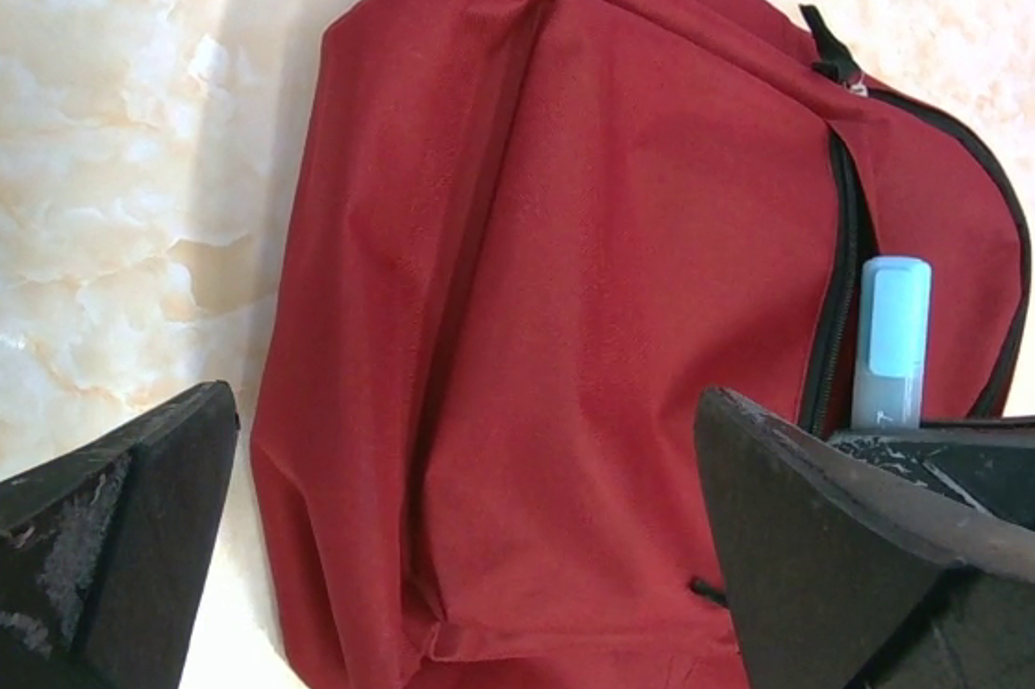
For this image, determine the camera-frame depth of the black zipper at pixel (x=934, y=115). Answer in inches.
15.5 in
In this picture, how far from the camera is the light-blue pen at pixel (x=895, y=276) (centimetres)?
30.4 cm
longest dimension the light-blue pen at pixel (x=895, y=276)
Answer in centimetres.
6.5 cm
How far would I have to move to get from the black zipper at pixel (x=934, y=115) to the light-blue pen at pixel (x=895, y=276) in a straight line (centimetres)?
14.2 cm
